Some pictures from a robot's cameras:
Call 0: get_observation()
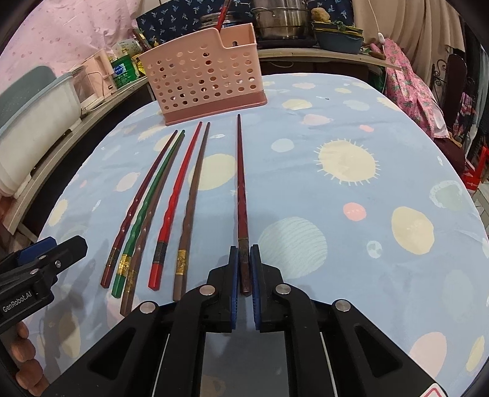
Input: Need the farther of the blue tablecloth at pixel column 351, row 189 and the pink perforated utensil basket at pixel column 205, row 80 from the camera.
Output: The pink perforated utensil basket.
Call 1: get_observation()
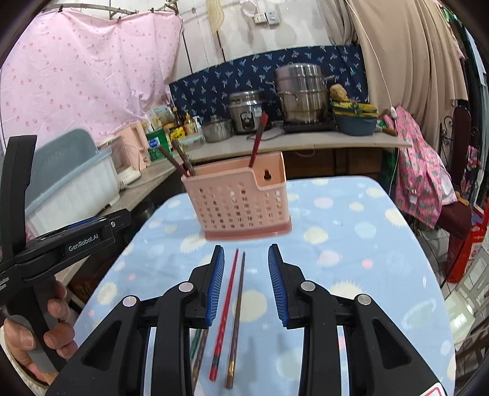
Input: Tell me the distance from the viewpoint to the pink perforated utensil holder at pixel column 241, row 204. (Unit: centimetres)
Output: 33.7cm.
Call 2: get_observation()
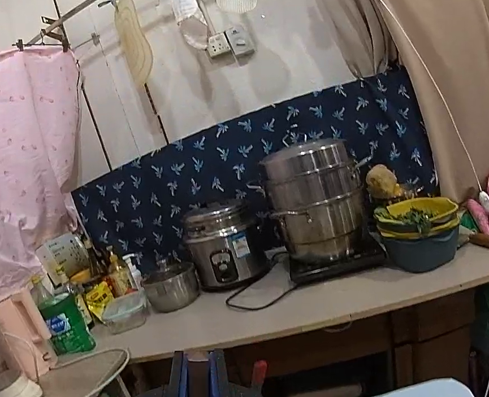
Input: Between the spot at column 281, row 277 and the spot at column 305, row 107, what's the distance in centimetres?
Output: 61.6cm.
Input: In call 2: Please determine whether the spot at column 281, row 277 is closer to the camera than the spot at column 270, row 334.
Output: No.
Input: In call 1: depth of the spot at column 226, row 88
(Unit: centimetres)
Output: 116.0cm.
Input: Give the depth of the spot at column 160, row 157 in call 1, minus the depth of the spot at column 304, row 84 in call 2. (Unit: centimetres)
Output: -42.7cm.
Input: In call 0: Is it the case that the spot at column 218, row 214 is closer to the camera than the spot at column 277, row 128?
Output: Yes.
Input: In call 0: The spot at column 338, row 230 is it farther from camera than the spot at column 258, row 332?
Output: Yes.
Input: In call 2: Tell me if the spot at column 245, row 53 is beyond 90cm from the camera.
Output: Yes.
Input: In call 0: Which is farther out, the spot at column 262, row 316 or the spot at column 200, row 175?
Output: The spot at column 200, row 175.
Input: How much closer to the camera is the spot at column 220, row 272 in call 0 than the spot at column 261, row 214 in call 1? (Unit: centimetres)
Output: 25.4cm.
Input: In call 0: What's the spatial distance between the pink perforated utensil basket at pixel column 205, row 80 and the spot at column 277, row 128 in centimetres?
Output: 14.2cm.
